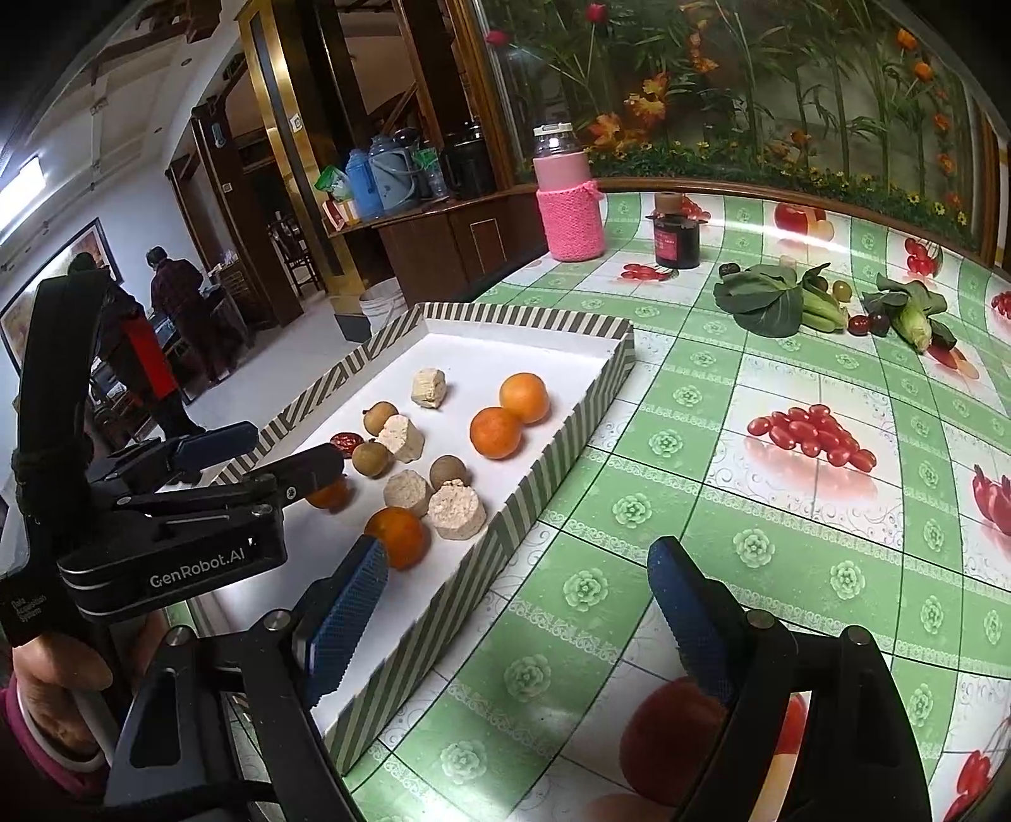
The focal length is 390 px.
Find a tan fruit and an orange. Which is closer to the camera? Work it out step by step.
Tan fruit: at (380, 412), depth ≈ 26.8 cm
Orange: at (395, 526), depth ≈ 18.8 cm
Comparison: 18.8 < 26.8
Answer: orange
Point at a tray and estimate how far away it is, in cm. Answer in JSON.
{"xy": [584, 355], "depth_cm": 29.1}
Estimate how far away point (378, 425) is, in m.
0.266
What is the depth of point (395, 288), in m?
1.815
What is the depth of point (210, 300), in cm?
272.5
